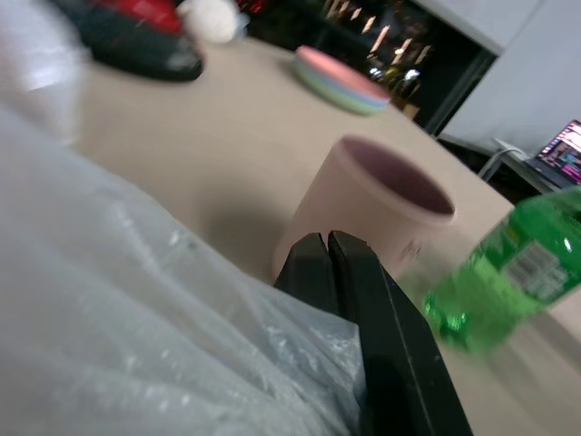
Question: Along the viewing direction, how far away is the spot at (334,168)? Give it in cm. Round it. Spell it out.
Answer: Nineteen centimetres

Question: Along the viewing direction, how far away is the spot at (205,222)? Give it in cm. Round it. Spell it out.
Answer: Twenty-three centimetres

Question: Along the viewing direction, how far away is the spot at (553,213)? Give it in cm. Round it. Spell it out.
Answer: Twenty-one centimetres

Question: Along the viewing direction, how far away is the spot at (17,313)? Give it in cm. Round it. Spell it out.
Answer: Eight centimetres

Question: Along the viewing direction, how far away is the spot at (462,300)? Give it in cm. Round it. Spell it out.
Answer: Twenty-five centimetres

